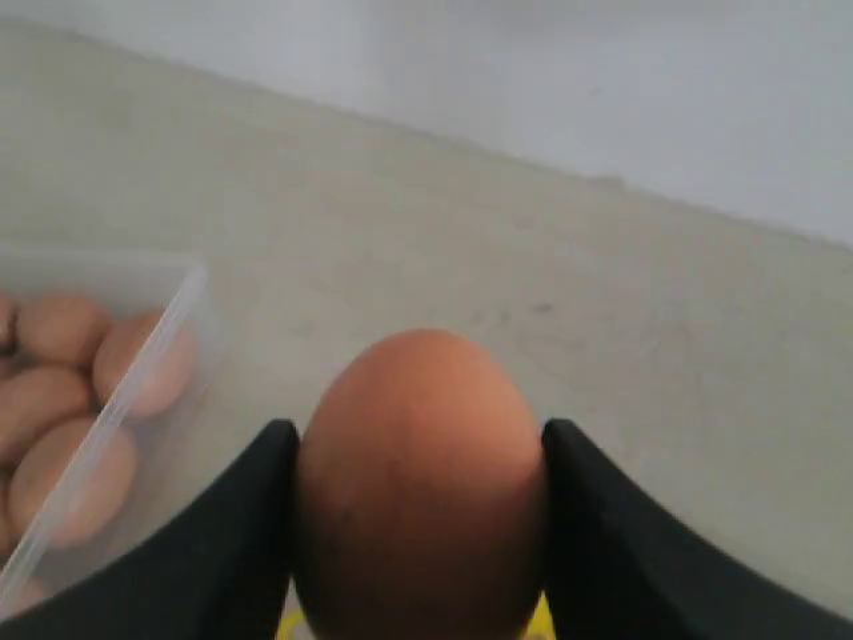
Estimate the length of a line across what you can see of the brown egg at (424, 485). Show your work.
Physical size ≈ 3.8 cm
Edge pixels: (297, 485), (545, 485)
Apparent size = 545 − 297 = 248 px
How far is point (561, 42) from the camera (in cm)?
38.0
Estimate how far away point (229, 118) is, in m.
0.55
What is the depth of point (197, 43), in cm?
60.1
